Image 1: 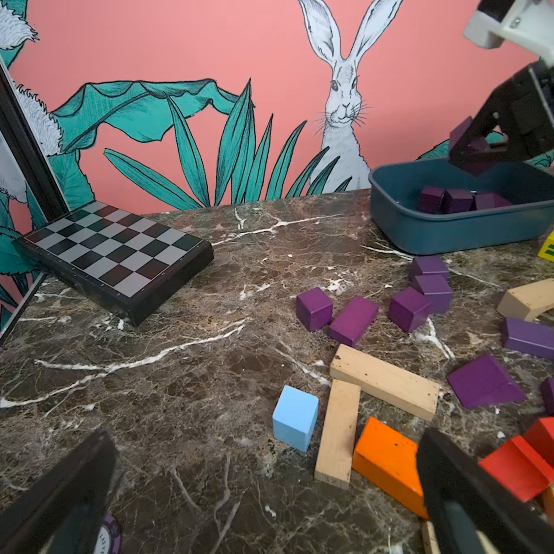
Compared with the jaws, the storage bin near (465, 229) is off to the right.
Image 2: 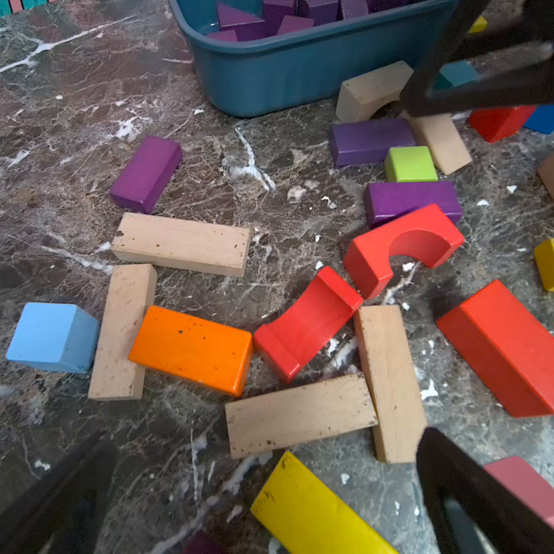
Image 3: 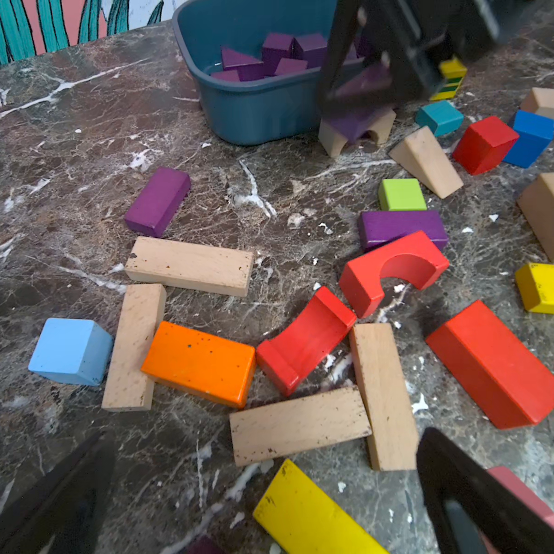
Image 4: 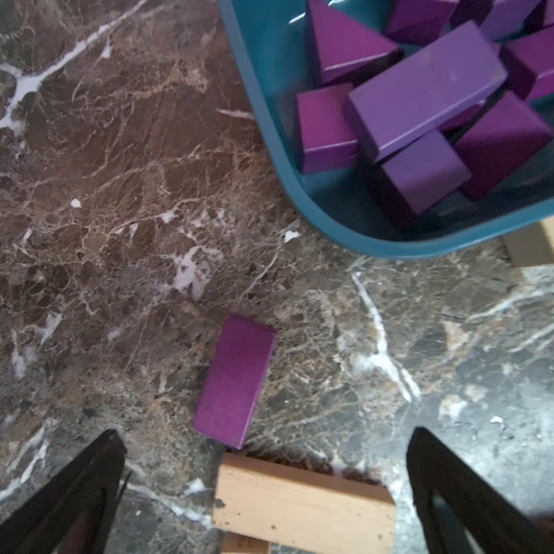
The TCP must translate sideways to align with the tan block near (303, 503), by 0.8 inches right.
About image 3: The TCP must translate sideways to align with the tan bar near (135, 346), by 3.1 inches left.
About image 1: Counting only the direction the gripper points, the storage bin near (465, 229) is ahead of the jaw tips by 12.1 inches.
